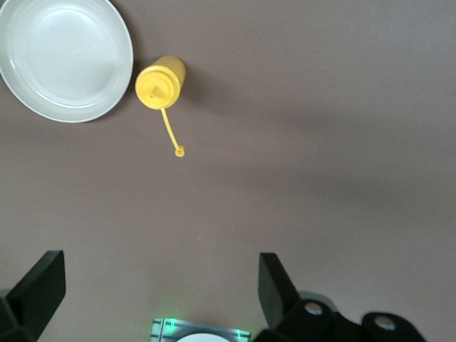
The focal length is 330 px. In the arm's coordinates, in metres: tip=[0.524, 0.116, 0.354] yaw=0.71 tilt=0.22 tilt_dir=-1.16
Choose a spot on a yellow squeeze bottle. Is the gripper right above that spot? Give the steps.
Yellow squeeze bottle: at (159, 83)
Going straight down, the gripper lands at: (192, 104)
Offset right in the picture ~ -0.028 m
Offset up in the picture ~ 0.055 m
Picture right, in the arm's axes = (cos(yaw), sin(yaw)) = (cos(0.71), sin(0.71)) = (0.758, 0.652)
Picture up, in the arm's axes = (-sin(yaw), cos(yaw)) = (-0.652, 0.758)
Move = offset right * picture right + offset up * picture up = -0.028 * (0.758, 0.652) + 0.055 * (-0.652, 0.758) = (-0.057, 0.023) m
New position = tip + move = (0.524, 0.116) + (-0.057, 0.023) = (0.467, 0.139) m
Distance to move = sqrt((-0.057)**2 + 0.023**2) = 0.061 m
Lined up (within 0.02 m)? 0.061 >= 0.02, so no
